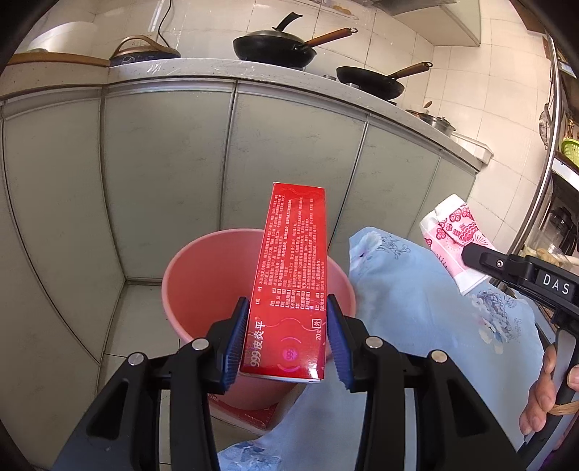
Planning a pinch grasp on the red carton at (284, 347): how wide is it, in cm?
Approximately 3.8 cm.

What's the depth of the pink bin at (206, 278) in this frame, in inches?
Around 12.0 in.

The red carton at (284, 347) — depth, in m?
0.098 m from the camera.

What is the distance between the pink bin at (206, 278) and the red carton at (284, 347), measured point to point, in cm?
Looks like 23.8 cm.

